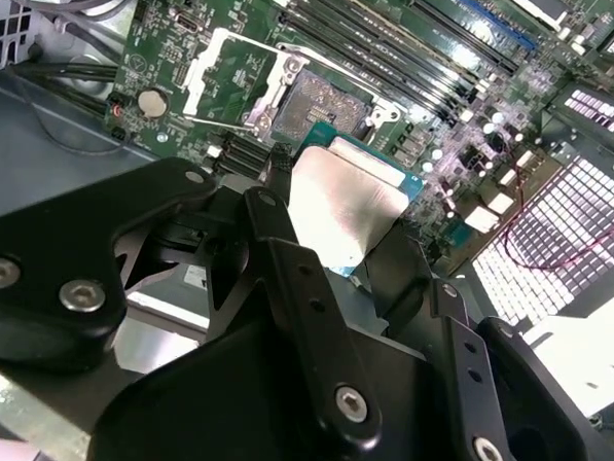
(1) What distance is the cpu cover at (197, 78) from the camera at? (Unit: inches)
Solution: 9.8
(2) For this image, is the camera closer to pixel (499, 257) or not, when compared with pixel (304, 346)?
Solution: no
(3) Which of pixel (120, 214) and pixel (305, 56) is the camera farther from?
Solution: pixel (305, 56)
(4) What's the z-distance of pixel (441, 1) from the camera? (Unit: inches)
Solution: 10.3
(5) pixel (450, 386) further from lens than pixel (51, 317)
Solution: yes
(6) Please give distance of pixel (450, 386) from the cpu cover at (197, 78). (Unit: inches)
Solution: 9.0
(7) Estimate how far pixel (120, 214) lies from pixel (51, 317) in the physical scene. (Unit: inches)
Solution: 1.1
